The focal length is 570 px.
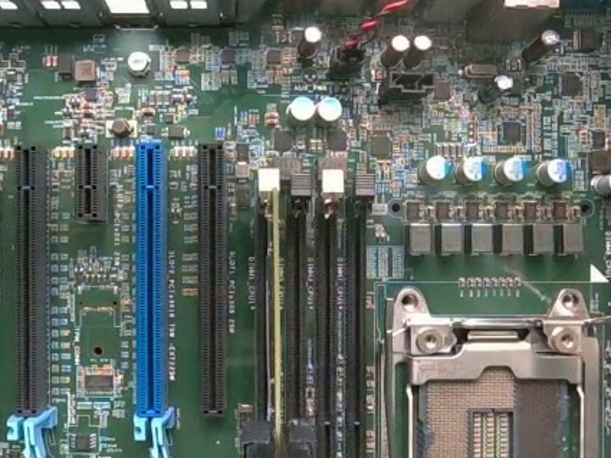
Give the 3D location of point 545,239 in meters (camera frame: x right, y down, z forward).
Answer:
(0.081, 0.004, 0.200)

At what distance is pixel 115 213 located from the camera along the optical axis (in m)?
0.19

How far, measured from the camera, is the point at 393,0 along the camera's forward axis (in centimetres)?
19.1

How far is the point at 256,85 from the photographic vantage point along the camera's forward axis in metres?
0.20

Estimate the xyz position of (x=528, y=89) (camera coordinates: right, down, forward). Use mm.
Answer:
(78, -49, 208)

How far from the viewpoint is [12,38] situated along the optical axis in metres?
0.19

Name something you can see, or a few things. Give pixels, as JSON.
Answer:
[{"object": "long thin green ram stick", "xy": [278, 315]}]

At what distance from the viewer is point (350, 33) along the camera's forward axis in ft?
0.66

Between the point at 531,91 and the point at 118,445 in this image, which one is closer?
the point at 118,445

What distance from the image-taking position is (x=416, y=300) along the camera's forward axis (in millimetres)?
200

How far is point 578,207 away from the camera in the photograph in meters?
0.21

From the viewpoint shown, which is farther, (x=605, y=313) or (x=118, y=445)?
(x=605, y=313)

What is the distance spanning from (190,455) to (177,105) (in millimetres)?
122

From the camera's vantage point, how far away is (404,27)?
0.20 m

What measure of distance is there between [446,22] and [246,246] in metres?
0.10

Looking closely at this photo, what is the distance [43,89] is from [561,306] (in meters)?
0.20

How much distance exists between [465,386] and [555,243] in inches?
2.29
